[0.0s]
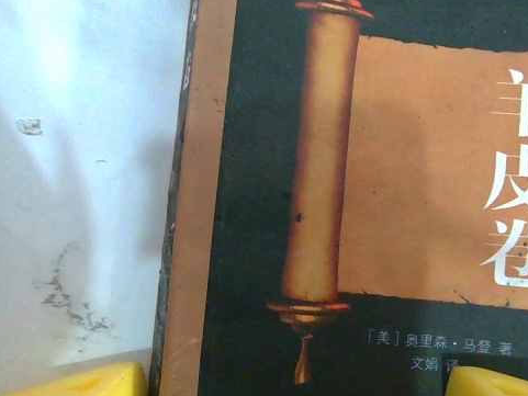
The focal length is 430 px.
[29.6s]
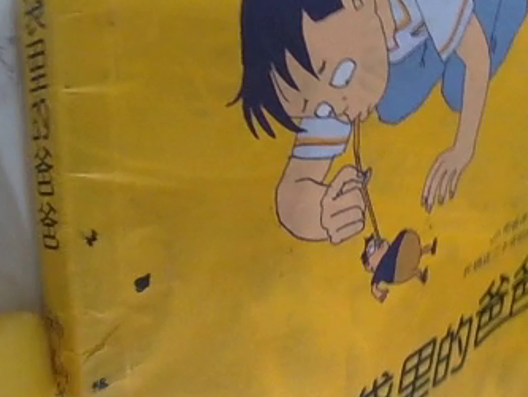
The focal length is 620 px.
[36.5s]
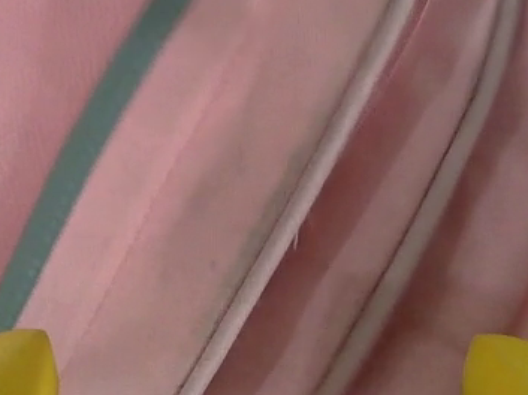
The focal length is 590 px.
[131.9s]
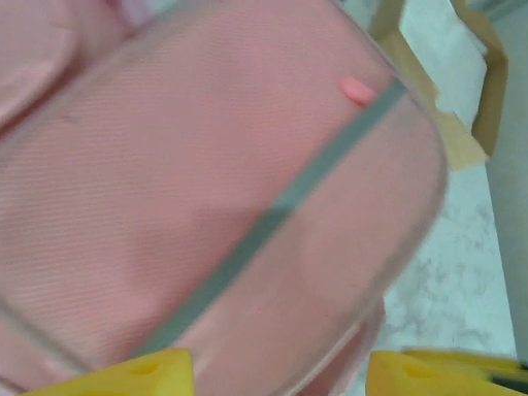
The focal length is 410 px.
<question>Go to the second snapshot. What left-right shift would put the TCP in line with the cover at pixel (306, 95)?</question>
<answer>Left: 6mm</answer>
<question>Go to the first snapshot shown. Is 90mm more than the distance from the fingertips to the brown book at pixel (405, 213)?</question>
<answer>Yes</answer>
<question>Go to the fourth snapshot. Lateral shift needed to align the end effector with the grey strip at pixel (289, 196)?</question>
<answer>Right: 3mm</answer>
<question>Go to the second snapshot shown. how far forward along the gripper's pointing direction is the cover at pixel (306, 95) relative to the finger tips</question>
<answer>29mm</answer>
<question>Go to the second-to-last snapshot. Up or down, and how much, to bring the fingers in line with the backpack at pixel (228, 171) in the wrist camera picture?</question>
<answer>Up: 4mm</answer>
